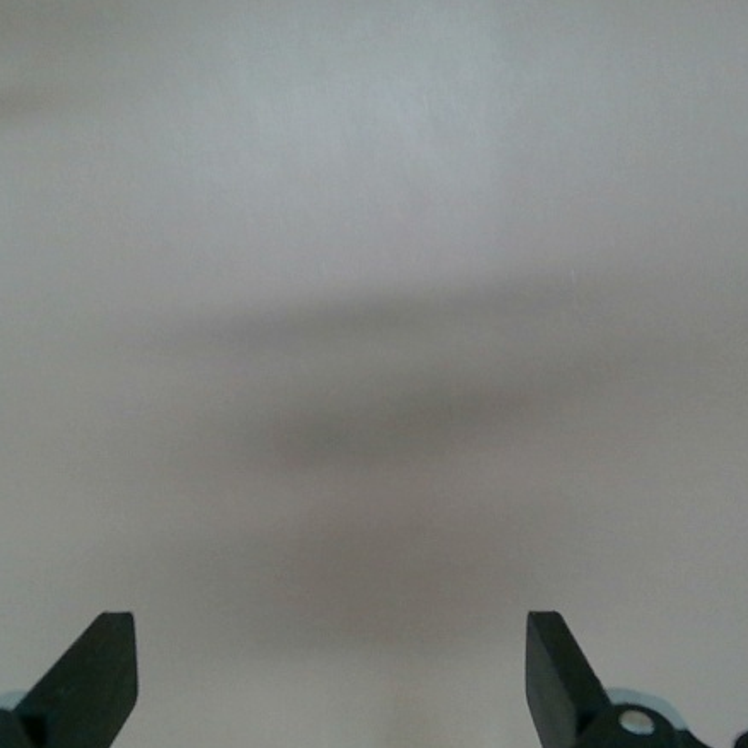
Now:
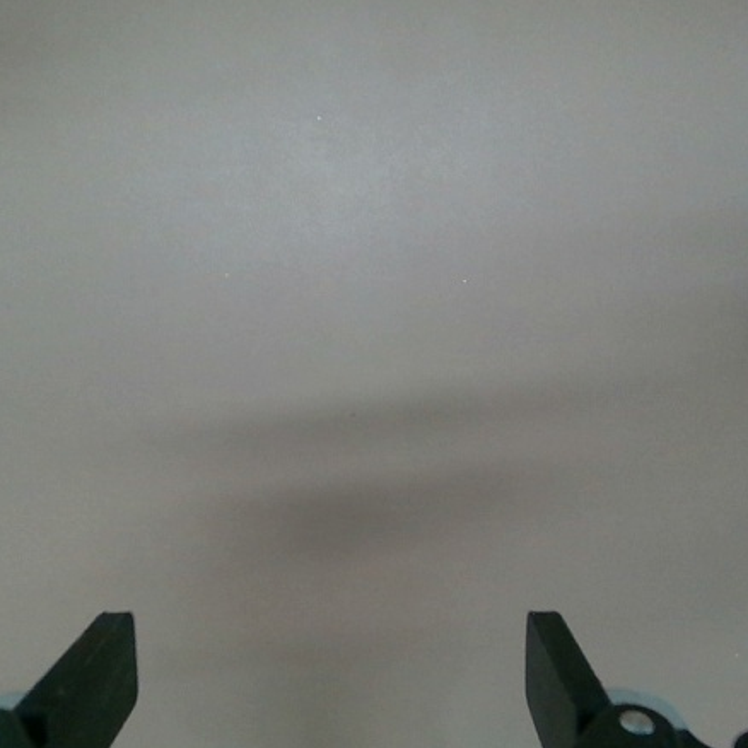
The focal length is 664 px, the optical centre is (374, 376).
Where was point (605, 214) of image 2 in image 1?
[727, 206]
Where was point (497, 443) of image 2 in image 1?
[597, 440]
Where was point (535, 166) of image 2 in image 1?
[655, 154]
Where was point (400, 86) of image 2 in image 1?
[514, 67]
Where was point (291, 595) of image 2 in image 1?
[383, 584]
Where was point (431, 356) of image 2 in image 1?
[534, 353]
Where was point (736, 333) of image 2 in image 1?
out of view
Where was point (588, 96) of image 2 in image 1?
[719, 77]
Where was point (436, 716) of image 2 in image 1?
[521, 696]
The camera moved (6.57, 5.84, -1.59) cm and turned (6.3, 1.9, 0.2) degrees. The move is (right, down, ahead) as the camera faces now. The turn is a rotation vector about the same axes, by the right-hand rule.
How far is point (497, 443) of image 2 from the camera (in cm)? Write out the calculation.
Same point in image 1: (597, 440)
Lens distortion: small
Corrected for the turn = (597, 440) rotated by (-6.3, -1.9, -0.2) degrees = (577, 513)
Disparity in x = 577 - 497 = 80 px
Pixels from centre = 577 - 374 = 203 px
Depth = (focal length · move right - pixels from centre · move ahead) / disparity = (664 · 6.57 - 203 · (-1.59)) / 80 = (4362.48 - (-322.77)) / 80 = 4685.25 / 80 = 58.6 cm
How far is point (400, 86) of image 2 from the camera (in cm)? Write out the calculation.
Same point in image 1: (514, 67)
Lens distortion: small
Corrected for the turn = (514, 67) rotated by (-6.3, -1.9, -0.2) degrees = (485, 153)
Disparity in x = 485 - 400 = 85 px
Pixels from centre = 485 - 374 = 111 px
Depth = (focal length · move right - pixels from centre · move ahead) / disparity = (664 · 6.57 - 111 · (-1.59)) / 85 = (4362.48 - (-176.49)) / 85 = 4538.97 / 85 = 53.4 cm
